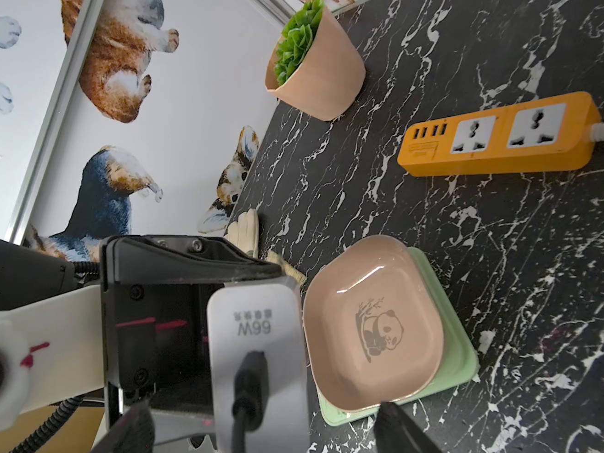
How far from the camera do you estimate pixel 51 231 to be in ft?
2.072

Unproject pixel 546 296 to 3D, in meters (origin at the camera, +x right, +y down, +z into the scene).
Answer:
(0.193, 0.054, 0.271)

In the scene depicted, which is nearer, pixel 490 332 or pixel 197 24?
pixel 490 332

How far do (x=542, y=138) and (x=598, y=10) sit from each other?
0.129m

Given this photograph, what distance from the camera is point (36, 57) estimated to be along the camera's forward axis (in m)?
0.544

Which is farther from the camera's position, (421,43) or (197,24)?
(197,24)

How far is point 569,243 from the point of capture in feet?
0.898

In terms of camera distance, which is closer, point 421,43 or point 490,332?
point 490,332

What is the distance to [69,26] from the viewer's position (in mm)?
562

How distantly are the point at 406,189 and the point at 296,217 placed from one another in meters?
0.205

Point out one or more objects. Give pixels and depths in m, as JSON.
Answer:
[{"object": "white rectangular plastic charger block", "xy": [267, 307], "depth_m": 0.088}, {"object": "black marbled table", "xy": [553, 297], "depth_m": 0.268}]

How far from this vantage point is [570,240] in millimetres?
274

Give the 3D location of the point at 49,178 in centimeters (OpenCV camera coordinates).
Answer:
(-54.7, -9.8, 60.9)

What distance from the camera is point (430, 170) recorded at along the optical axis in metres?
0.370

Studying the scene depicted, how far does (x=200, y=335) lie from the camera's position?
0.165 meters

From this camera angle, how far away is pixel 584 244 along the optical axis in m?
0.267

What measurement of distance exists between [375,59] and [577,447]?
499mm

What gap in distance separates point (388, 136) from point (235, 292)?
1.357ft
